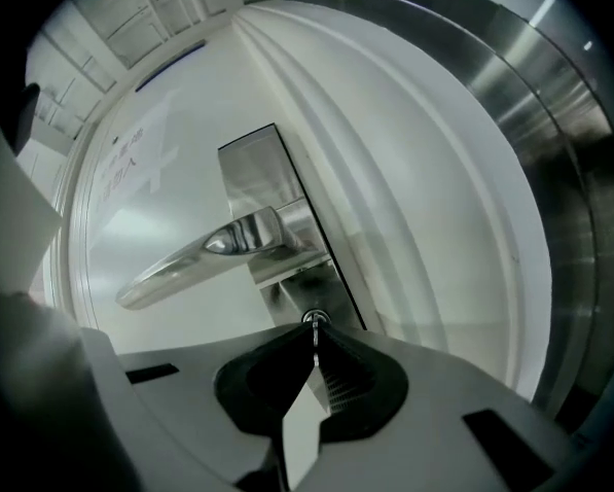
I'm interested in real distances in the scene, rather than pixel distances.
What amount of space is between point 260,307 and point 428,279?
0.135 metres

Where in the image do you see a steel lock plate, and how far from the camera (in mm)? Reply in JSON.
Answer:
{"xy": [261, 170], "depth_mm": 132}

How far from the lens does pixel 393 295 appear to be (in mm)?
93

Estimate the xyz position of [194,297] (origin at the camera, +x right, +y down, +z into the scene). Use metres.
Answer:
(-0.116, 0.053, 0.138)

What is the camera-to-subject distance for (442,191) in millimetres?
80

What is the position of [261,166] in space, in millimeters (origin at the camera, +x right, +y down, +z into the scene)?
(-42, -74, 133)

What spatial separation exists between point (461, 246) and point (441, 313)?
1.93 inches

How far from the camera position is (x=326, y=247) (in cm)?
11.7

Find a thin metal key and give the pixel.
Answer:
(315, 332)

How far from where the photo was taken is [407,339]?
0.090 m

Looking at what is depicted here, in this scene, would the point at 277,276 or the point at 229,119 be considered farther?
the point at 229,119

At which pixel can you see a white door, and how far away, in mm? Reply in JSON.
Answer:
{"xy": [181, 181], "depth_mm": 151}

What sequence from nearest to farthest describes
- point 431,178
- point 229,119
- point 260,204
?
point 431,178 → point 260,204 → point 229,119

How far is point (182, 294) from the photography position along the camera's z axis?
5.50 inches

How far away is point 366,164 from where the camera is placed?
9.8cm

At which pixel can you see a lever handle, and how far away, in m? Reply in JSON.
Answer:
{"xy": [207, 254], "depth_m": 0.065}

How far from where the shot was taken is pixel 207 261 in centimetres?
6.8

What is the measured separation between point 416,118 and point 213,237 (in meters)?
0.158

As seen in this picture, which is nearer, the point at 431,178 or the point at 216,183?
the point at 431,178

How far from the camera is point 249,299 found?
0.132m

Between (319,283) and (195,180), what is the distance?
0.564ft
